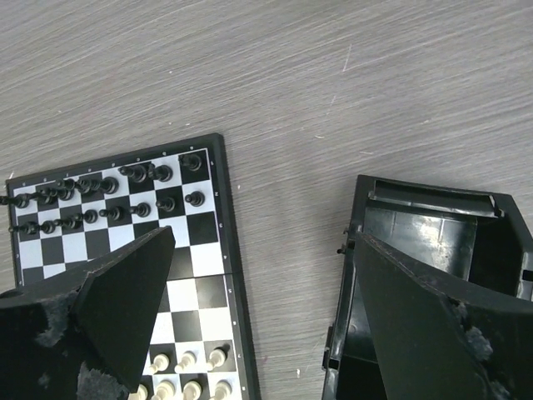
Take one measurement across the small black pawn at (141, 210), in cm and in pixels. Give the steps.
Real size: about 2.1 cm
Opposite edges: (129, 210), (150, 210)
Size in the image = 150 - 129 = 21 px
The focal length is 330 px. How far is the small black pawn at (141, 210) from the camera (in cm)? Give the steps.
Depth = focal length * real size / size in the image = 330 * 2.1 / 21 = 33.0 cm
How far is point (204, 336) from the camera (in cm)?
32.5
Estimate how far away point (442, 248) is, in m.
0.290
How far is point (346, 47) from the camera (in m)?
0.320
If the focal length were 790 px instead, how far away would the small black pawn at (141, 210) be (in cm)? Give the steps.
Depth = focal length * real size / size in the image = 790 * 2.1 / 21 = 79.0 cm
